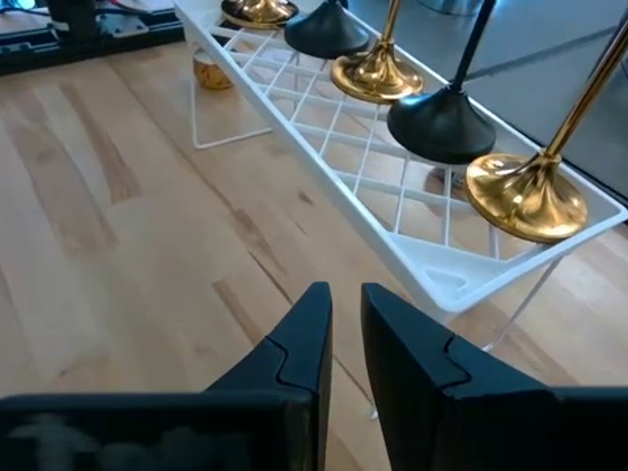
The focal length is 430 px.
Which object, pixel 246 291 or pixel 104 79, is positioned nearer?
pixel 246 291

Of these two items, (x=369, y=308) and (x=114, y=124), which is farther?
(x=114, y=124)

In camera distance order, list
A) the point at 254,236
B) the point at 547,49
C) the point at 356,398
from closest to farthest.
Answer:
the point at 356,398, the point at 254,236, the point at 547,49

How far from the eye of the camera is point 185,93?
53.5 centimetres

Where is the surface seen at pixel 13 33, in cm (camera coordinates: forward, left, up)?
(55.4, 39.4, 26.5)

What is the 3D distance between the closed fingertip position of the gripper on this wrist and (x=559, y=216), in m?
0.16

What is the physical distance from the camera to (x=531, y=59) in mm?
2876

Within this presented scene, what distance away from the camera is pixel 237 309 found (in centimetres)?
33.7

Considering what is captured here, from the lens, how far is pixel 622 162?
7.096 ft

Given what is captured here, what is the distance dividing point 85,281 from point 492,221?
302mm

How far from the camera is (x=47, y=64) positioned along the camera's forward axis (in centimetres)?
54.2

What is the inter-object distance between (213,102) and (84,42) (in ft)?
0.66

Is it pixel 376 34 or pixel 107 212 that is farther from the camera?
pixel 107 212

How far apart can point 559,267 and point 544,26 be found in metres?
3.65

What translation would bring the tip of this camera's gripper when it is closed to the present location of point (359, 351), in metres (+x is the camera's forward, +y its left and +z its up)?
(0.214, -0.023, -0.069)

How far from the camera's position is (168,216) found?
395 millimetres

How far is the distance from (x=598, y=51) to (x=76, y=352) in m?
3.79

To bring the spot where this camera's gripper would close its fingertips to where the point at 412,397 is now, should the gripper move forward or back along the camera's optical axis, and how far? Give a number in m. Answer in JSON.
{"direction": "back", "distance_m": 0.037}

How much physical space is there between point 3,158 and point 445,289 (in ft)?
1.47

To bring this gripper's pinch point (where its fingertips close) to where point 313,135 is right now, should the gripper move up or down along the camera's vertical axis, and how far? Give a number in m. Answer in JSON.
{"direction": "up", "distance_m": 0.080}

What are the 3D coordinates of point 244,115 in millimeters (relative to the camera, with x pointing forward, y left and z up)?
(515, 84, 144)

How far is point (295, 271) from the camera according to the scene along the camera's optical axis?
0.37m

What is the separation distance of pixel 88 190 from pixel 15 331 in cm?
15.1

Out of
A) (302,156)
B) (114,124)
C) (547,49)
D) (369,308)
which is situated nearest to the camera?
(369,308)

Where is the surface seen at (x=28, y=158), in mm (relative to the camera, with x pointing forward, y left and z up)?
(426, 288, 77)

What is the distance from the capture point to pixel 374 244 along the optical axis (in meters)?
0.20

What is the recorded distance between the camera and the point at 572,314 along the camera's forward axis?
0.37 m
